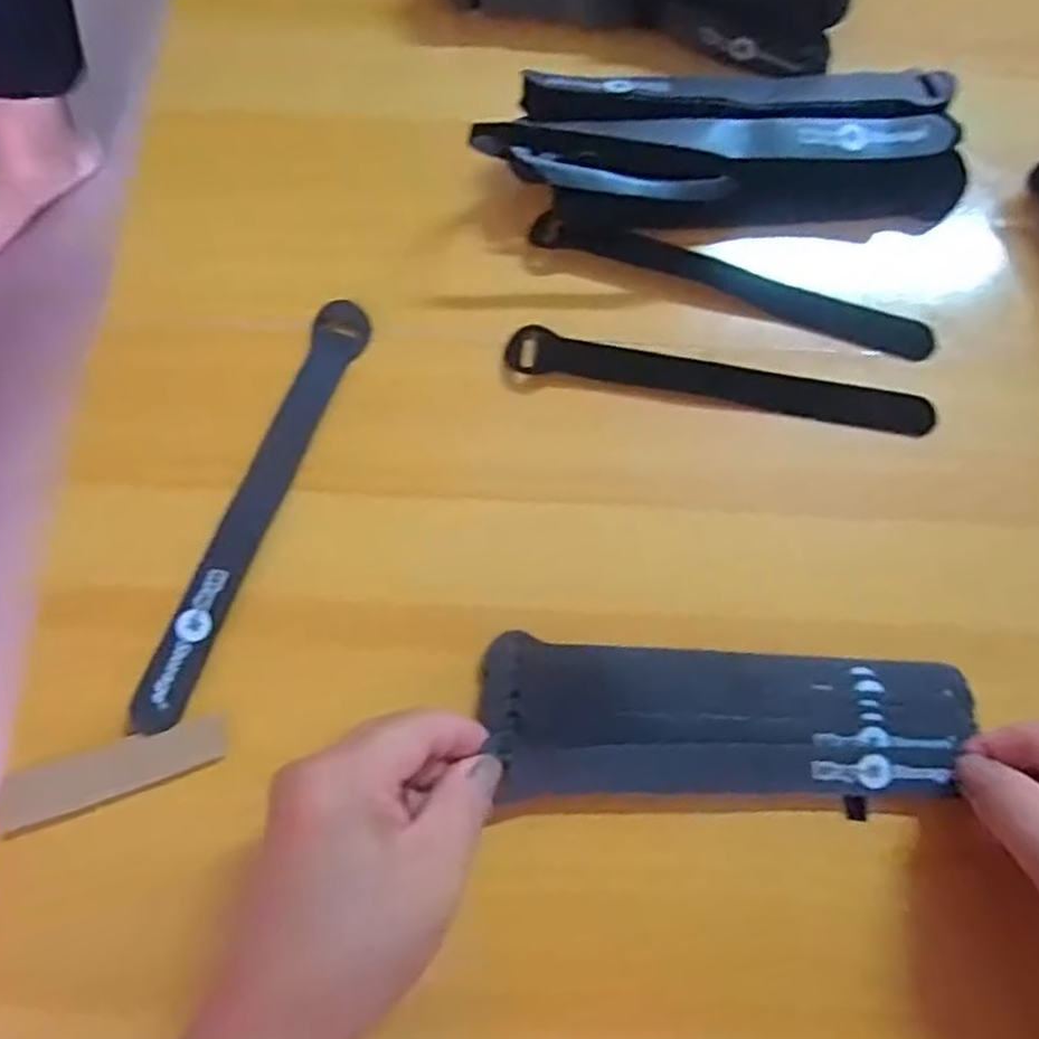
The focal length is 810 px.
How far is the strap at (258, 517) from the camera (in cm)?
35.0
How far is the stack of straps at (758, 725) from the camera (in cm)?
33.3
